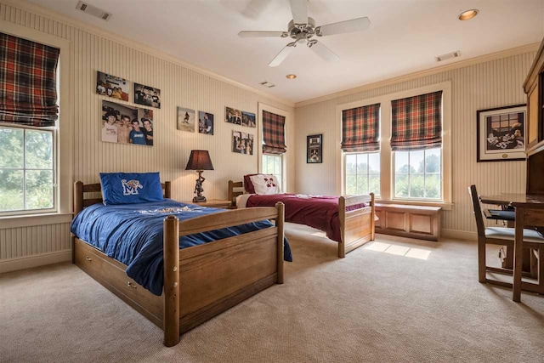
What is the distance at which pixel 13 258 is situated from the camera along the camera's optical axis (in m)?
2.60

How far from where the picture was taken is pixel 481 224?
2.24 m

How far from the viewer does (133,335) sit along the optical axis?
157cm

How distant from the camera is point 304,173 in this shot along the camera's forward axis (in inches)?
236

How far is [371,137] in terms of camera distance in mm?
4879

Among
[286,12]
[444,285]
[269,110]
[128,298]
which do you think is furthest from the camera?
[269,110]

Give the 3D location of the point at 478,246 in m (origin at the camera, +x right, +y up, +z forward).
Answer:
(1.94, -0.61, 2.32)

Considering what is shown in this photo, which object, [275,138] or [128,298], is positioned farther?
[275,138]

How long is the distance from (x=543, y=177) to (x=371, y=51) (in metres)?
2.55

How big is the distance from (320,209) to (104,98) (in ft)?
10.3

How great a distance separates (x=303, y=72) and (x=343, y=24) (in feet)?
6.55

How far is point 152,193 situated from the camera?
321 cm

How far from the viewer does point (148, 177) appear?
10.8 feet

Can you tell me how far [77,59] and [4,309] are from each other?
2.68 metres

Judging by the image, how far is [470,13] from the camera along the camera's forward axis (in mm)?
2727

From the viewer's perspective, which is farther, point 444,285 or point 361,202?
point 361,202

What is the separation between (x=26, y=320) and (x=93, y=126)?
2.19m

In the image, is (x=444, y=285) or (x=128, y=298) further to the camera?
(x=444, y=285)

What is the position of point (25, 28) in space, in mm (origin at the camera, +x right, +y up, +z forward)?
(-2597, 1615, 2609)

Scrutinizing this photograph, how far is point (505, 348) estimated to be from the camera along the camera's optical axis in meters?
1.43

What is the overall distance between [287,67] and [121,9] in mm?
2372

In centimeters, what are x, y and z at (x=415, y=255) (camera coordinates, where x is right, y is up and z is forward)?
(182, -94, 315)

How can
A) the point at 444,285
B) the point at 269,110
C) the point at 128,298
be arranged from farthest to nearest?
the point at 269,110, the point at 444,285, the point at 128,298
